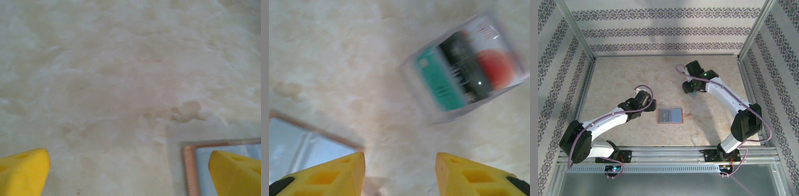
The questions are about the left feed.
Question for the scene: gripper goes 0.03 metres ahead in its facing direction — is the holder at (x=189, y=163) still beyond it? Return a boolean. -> true
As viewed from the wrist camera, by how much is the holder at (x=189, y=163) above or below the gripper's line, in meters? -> I'd say 0.076 metres down.
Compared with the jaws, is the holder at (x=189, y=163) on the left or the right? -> For the holder at (x=189, y=163), it's right.
